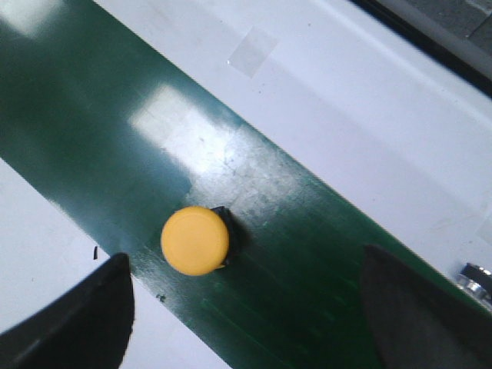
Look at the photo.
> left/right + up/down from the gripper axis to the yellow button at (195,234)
left 2.6cm / down 2.0cm
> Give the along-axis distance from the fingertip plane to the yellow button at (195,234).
roughly 6.4cm
